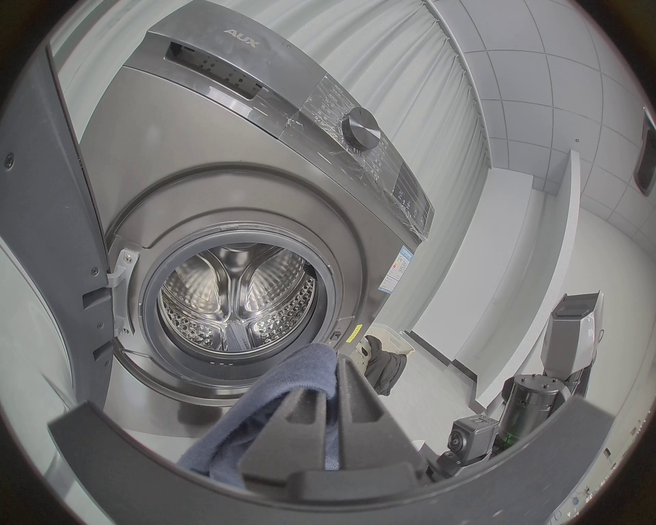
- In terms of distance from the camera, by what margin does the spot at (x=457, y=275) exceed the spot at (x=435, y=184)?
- 727 mm
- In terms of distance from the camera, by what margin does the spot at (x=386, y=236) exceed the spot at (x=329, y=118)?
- 143 mm
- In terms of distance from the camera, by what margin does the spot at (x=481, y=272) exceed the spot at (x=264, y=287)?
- 1244 mm
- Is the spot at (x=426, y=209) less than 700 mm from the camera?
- yes
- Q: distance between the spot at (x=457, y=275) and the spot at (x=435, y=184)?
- 1363 mm
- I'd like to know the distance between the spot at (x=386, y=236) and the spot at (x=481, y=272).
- 2383 mm
